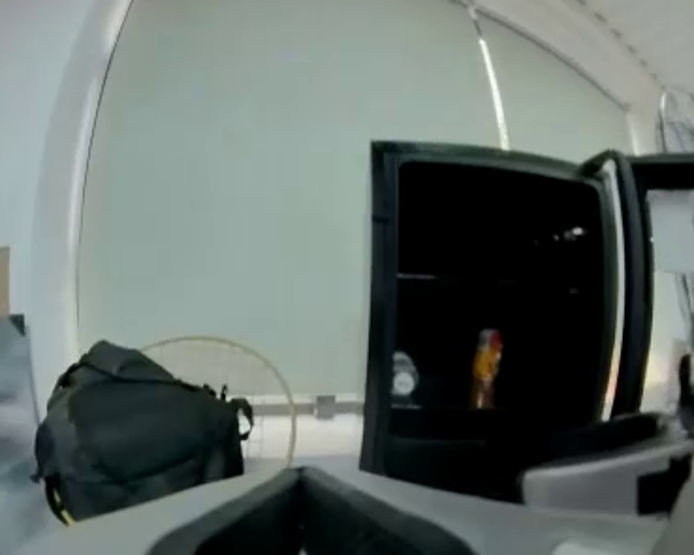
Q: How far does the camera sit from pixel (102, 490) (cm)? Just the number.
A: 23
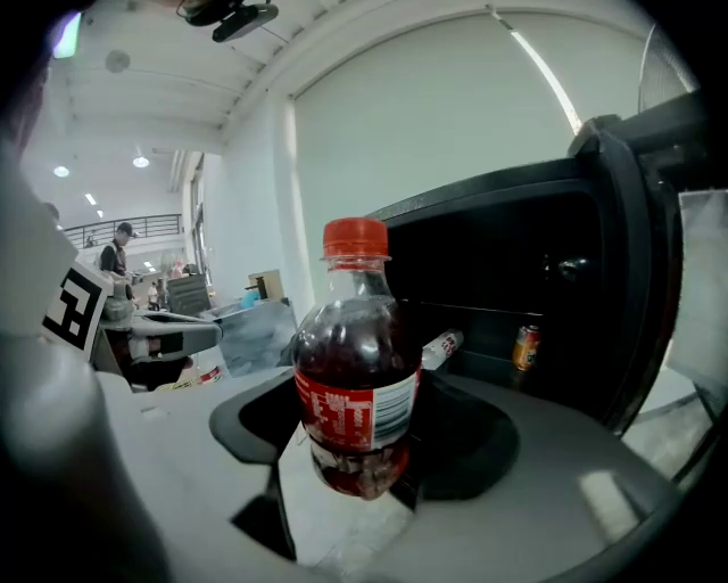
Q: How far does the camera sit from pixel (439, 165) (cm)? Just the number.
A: 64
